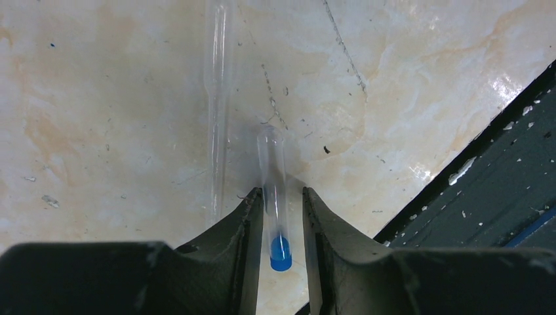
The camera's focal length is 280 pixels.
If paint floods the photo upward from the bottom, does the tube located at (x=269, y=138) stay clear of it longer than the blue cap located at (x=280, y=256)?
(A) no (B) yes
B
If this photo were rotated 180 degrees, which would then sit nearer the bottom edge, the tube or the blue cap located at (x=280, y=256)?
(A) the tube (B) the blue cap
A
